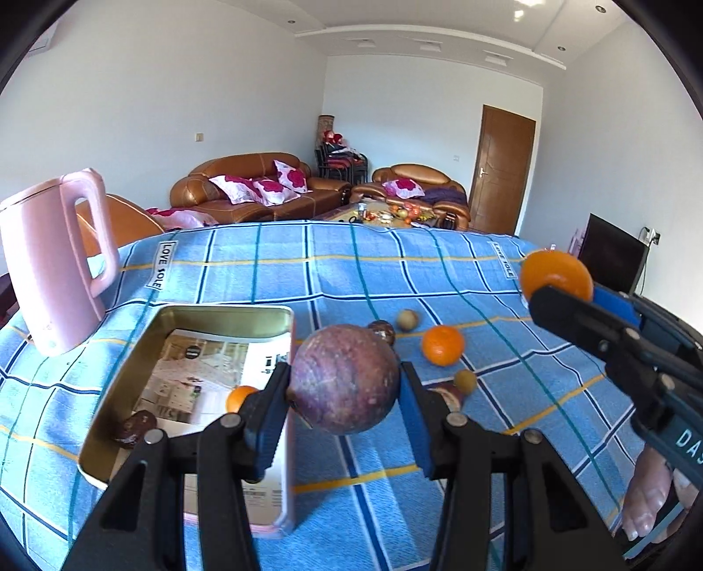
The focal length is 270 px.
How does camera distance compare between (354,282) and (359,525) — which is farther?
(354,282)

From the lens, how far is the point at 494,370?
0.861 ft

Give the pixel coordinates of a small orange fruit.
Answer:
(240, 398)

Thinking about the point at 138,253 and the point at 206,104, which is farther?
the point at 206,104

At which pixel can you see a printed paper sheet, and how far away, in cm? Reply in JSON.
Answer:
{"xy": [207, 378], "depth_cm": 22.6}

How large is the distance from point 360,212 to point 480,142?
3005 millimetres

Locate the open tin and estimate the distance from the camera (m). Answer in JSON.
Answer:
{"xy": [132, 374], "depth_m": 0.178}

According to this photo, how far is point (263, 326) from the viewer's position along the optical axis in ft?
0.887

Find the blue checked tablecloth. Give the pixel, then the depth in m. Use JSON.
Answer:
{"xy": [440, 272], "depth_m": 0.438}

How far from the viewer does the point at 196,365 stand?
23.7 cm

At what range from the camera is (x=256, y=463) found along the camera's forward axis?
64mm

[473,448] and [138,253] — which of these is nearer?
[473,448]

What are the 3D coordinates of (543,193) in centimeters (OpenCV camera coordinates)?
(287.2, -153.7, 285.1)

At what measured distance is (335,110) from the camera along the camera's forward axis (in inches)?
145.16

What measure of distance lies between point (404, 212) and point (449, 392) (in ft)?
6.301

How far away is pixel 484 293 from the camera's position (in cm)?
41.6

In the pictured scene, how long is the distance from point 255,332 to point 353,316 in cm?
12.3

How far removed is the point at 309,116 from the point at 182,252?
4237 mm

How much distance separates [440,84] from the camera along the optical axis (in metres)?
2.945

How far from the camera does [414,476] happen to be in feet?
0.538

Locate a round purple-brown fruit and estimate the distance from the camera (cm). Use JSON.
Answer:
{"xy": [345, 380], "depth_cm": 9.7}

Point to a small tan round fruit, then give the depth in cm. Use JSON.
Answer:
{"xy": [407, 319], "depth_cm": 31.2}

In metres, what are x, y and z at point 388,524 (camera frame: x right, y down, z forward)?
(0.030, 0.148, 0.131)
